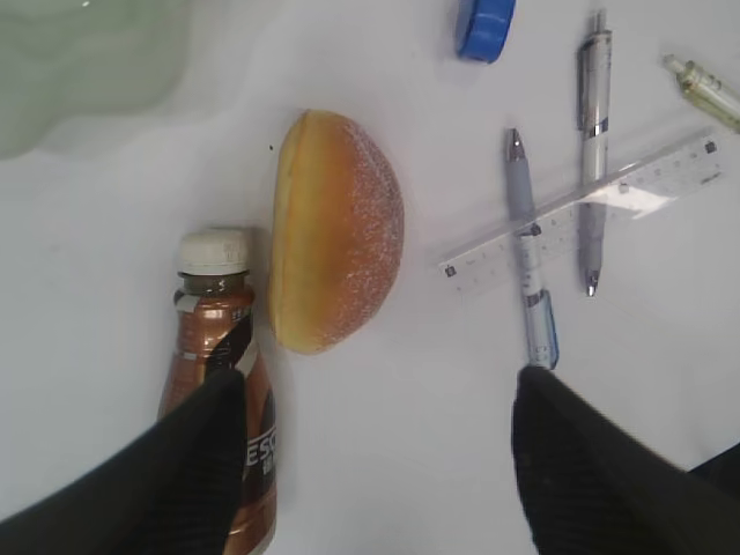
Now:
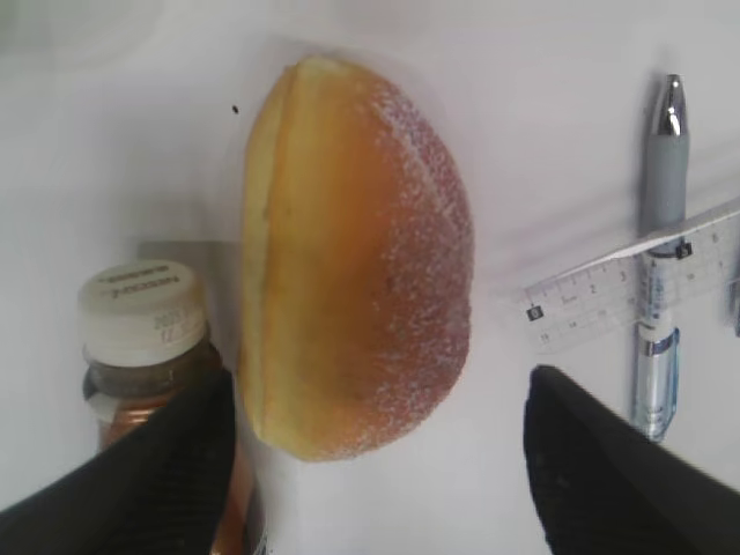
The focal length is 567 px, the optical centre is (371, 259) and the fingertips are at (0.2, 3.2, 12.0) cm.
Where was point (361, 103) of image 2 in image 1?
[339, 126]
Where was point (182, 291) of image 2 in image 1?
[238, 235]
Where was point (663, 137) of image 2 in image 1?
[513, 161]
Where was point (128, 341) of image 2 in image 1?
[208, 259]
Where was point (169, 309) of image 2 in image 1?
[232, 241]
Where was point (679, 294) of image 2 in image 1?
[539, 259]
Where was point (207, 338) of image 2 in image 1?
[247, 273]
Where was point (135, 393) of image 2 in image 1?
[209, 293]
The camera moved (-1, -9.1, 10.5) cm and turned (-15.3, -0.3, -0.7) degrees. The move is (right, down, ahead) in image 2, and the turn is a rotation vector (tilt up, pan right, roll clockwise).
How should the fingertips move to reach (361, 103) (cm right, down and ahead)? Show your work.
Same point in image 1: (339, 126)
Lens distortion: small
Corrected for the turn = (339, 126) rotated by (15.3, 0.3, 0.7) degrees = (342, -49)
Shift in y = -49 - 103 = -152 px
Pixels from centre = -49 - 259 = -308 px
Depth = (focal length × move down - pixels from centre × move ahead) / shift = (567 × (-9.1) - (-308) × 10.5) / (-152) = (-5159.7 - (-3234)) / (-152) = -1925.7 / (-152) = 12.7 cm
Right of the camera = (x - centre x) × depth / focal length = (361 - 371) × 12.7 / 567 = -0.2 cm
Down from the camera = (y - centre y) × depth / focal length = (103 - 259) × 12.7 / 567 = -3.5 cm
Offset = (right, down, depth) - fingertips = (-0.2, -3.5, 12.7) - (0.2, 3.2, 12.0) = (-0.4, -6.7, 0.7) cm
Between the fingers? no
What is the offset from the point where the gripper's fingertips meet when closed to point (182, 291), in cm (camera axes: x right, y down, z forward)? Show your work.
Same point in image 1: (238, 235)
Lens distortion: small
Corrected for the turn = (238, 235) rotated by (15.3, 0.3, 0.7) degrees = (236, 76)
Shift in y = 76 - 291 = -215 px
Pixels from centre = 76 - 259 = -183 px
Depth = (focal length × move down - pixels from centre × move ahead) / shift = (567 × (-9.1) - (-183) × 10.5) / (-215) = (-5159.7 - (-1921.5)) / (-215) = -3238.2 / (-215) = 15.1 cm
Right of the camera = (x - centre x) × depth / focal length = (182 - 371) × 15.1 / 567 = -5.0 cm
Down from the camera = (y - centre y) × depth / focal length = (291 - 259) × 15.1 / 567 = 0.9 cm
Offset = (right, down, depth) - fingertips = (-5.0, 0.9, 15.1) - (0.2, 3.2, 12.0) = (-5.2, -2.3, 3.1) cm
Between the fingers? no
